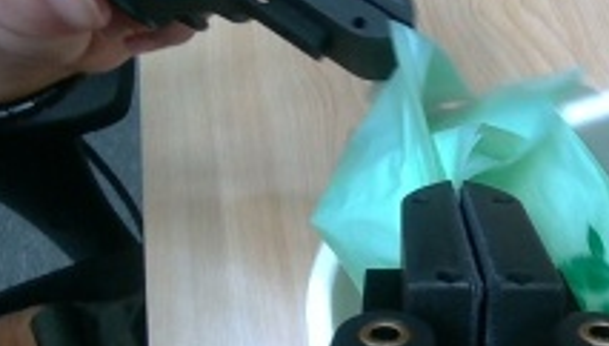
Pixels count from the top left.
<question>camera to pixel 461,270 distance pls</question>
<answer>79 millimetres</answer>
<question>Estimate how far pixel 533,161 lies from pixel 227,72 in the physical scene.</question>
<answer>312 millimetres</answer>
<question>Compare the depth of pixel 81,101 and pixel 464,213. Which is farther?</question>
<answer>Pixel 81,101</answer>
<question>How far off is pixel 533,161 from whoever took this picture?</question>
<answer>112 millimetres</answer>
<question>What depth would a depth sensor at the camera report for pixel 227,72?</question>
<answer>405 millimetres</answer>
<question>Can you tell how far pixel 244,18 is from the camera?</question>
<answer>169 millimetres</answer>
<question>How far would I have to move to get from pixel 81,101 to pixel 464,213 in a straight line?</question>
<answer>355 millimetres</answer>
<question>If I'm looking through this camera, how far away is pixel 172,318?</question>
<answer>327 millimetres</answer>
